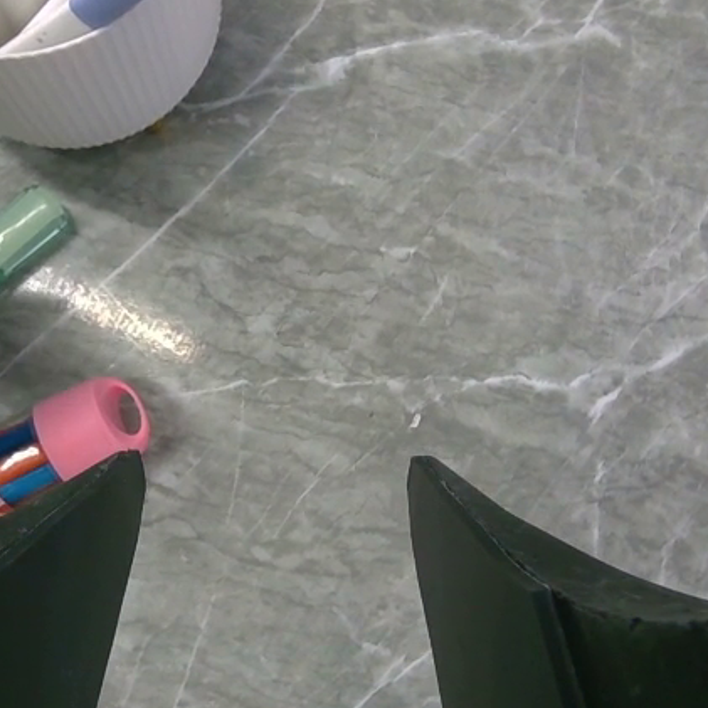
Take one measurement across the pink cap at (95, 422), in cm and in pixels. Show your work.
Actual size ≈ 4.7 cm
Edge pixels: (40, 444), (142, 405)
Size in pixels = sqrt((142 - 40)^2 + (444 - 405)^2) = 109 px
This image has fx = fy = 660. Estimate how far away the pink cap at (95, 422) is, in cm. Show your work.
Distance = focal length * actual size / size in pixels = 660 * 4.7 / 109 = 28.5 cm
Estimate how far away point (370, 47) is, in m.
0.342
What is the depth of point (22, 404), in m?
0.318
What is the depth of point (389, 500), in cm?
31.2
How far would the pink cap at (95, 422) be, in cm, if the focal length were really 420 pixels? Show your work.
Distance = focal length * actual size / size in pixels = 420 * 4.7 / 109 = 18.1 cm
